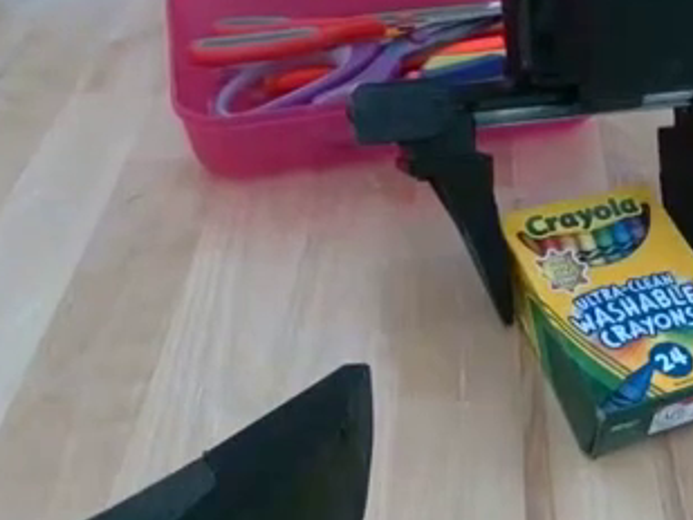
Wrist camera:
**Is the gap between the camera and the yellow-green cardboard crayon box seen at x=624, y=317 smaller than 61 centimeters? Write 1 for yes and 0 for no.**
1

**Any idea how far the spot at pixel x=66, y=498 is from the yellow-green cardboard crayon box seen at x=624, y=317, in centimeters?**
20.3 centimeters.

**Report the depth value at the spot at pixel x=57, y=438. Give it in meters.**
0.275 meters.

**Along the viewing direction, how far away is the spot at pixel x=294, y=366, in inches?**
11.3 inches.

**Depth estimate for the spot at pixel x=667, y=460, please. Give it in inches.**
9.5 inches.

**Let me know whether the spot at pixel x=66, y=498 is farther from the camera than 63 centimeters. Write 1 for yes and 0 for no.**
0

